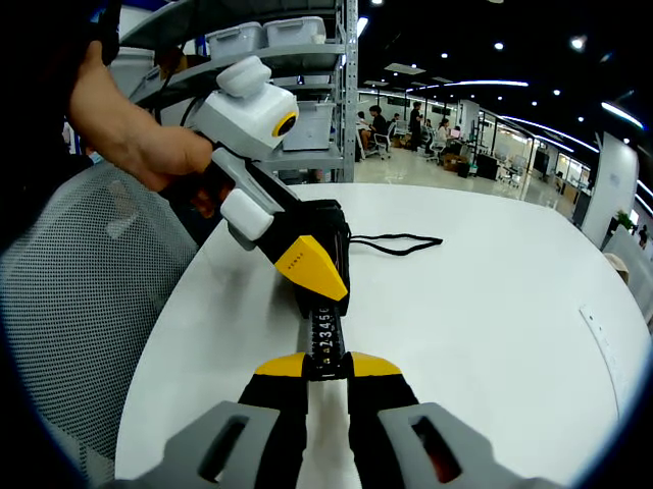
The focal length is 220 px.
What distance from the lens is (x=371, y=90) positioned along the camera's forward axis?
4.64 m

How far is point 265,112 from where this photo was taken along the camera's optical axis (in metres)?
0.14

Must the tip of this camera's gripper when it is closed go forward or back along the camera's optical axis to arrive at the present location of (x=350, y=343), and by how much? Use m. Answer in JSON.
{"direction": "forward", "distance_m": 0.041}

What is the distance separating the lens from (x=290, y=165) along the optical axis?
34.46 inches

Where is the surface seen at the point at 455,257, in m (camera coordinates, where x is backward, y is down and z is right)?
(-0.261, 0.007, 0.174)

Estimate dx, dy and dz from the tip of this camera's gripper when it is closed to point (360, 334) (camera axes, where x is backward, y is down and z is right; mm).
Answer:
(-48, 9, 23)

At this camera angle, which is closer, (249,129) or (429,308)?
(249,129)

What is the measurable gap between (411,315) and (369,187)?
13.73 inches

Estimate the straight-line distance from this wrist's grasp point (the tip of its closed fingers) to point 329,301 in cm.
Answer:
4.4

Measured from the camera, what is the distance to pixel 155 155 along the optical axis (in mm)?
116

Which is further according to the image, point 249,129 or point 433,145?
point 433,145

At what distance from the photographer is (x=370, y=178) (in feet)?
9.90

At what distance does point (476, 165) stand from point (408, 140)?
1.90m

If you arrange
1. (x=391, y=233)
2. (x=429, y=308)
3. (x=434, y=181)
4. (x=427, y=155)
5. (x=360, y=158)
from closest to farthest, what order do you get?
(x=429, y=308) → (x=391, y=233) → (x=434, y=181) → (x=360, y=158) → (x=427, y=155)

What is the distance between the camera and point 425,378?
135 millimetres

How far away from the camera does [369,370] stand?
0.08 m

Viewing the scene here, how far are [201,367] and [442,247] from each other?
12.68 inches

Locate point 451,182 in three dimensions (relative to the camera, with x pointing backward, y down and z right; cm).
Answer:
(-314.1, -119.4, 209.3)

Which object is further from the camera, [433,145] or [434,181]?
[433,145]

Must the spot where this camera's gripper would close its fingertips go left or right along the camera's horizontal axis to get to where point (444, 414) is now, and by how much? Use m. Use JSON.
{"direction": "right", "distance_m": 0.032}

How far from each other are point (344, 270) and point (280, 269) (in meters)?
0.05

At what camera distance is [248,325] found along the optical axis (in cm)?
17.8

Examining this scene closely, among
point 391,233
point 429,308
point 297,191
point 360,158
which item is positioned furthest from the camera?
point 360,158

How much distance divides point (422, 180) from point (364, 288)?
342.4 centimetres

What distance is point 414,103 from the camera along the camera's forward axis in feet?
14.87

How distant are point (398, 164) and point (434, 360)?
13.878 ft

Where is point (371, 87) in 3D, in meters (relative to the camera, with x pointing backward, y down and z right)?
(-4.594, -4.577, 1.174)
